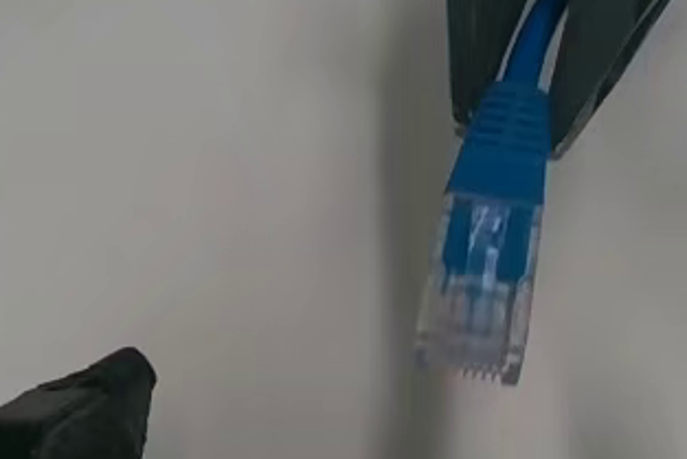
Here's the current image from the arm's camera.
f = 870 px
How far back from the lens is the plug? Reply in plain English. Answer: It's roughly 9.7 centimeters from the lens.
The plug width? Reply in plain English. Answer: 1.1 centimeters wide.
